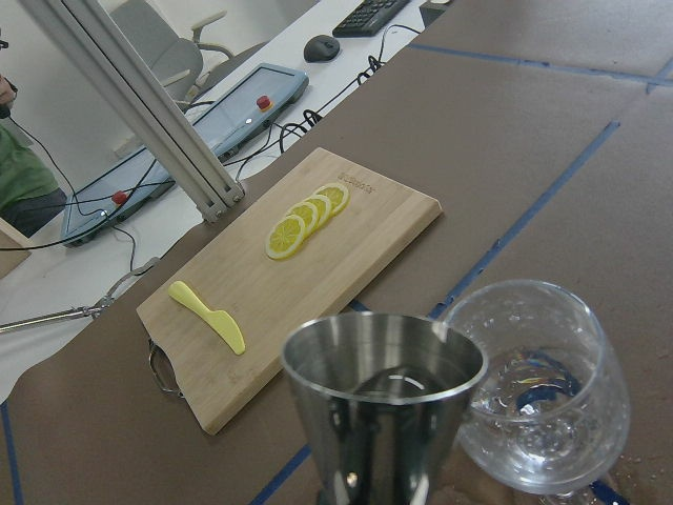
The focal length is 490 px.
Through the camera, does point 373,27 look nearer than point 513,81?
No

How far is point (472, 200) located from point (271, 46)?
1016 mm

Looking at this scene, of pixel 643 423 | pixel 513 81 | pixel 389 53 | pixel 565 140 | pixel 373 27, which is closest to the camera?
pixel 643 423

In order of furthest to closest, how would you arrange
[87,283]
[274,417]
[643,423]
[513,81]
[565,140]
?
[87,283], [513,81], [565,140], [274,417], [643,423]

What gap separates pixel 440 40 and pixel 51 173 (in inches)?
48.83

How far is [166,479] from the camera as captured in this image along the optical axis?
0.462 metres

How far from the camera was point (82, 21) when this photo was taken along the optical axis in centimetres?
51.5

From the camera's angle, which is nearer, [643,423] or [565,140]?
[643,423]

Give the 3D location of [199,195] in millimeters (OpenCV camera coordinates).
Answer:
(-188, -82, 668)

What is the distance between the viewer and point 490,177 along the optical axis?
52.9cm

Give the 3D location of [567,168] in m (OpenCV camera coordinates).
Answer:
(0.231, -0.087, 0.491)

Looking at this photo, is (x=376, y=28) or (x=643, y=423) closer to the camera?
(x=643, y=423)

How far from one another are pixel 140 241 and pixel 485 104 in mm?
699

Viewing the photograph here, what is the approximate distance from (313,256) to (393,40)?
28.22 inches

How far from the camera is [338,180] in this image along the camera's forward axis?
0.616m

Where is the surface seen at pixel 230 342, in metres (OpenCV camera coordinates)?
(-0.111, 0.091, 0.511)

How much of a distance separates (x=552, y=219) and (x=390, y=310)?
175mm

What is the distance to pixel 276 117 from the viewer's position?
1050 mm

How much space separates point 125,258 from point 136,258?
3.3cm

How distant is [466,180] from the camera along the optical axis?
0.542 metres

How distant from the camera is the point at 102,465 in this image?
1.663 ft

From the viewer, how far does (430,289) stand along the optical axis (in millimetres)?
469

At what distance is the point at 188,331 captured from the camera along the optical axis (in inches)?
21.81
